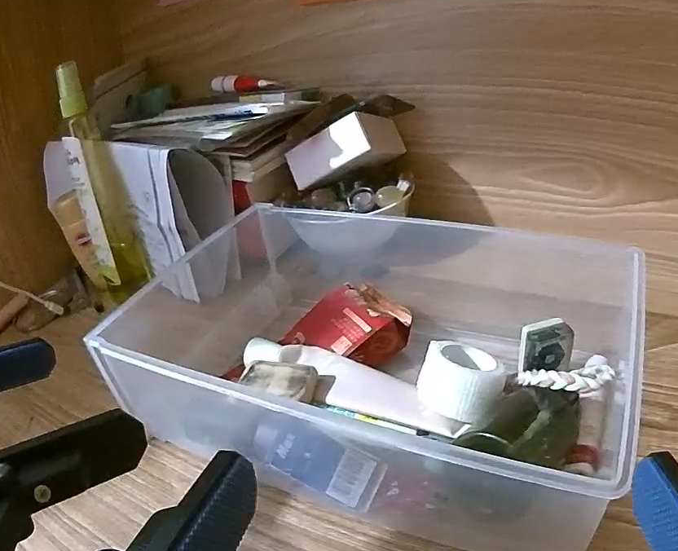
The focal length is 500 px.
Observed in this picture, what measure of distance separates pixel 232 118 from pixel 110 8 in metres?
0.32

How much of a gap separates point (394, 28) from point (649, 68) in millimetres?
203

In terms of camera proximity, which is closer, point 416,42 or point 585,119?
point 585,119

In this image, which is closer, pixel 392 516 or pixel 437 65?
pixel 392 516

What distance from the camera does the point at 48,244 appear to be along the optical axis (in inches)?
19.59

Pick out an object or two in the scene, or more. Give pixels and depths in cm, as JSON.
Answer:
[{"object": "dark green bottle", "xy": [523, 423], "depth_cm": 20.9}, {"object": "bin", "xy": [437, 476], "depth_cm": 15.8}]

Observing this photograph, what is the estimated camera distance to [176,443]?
0.27 meters

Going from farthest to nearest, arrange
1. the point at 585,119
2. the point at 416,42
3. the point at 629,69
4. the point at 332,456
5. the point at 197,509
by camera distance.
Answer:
1. the point at 416,42
2. the point at 585,119
3. the point at 629,69
4. the point at 332,456
5. the point at 197,509

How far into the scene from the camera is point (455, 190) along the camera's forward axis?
1.388ft

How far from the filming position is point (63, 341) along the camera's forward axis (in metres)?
0.40

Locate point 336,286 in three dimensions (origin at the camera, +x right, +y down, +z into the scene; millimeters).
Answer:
(-2, 8, 359)

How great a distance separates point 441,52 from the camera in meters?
0.37

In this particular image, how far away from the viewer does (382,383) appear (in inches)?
9.86

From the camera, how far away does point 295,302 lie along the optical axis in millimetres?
379

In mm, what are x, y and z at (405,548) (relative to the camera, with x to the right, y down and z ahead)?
(25, 119, 196)

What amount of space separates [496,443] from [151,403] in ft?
0.58

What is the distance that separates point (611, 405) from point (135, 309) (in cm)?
25.4

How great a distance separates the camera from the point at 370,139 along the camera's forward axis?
0.37 metres
